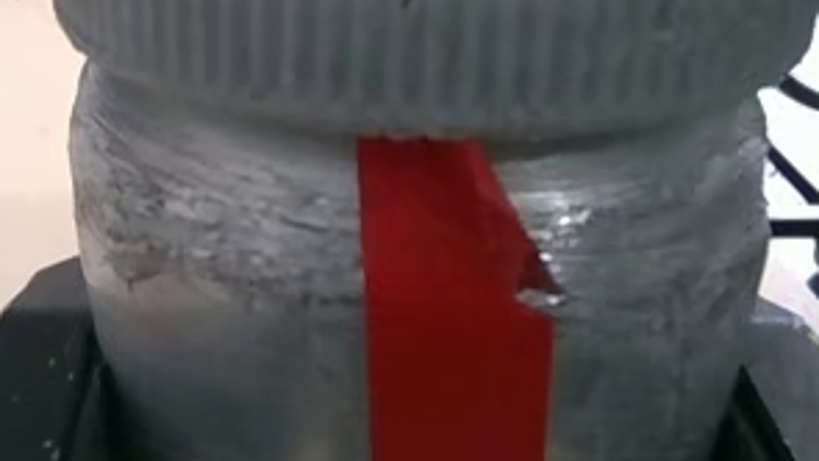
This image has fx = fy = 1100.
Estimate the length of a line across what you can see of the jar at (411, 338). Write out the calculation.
Real span ≈ 3.9 cm
Opposite edges: (101, 338), (739, 338)
Span in pixels = 739 - 101 = 638 px
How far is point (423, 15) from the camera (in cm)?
5.4
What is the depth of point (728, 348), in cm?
6.5
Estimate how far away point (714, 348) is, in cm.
6.4
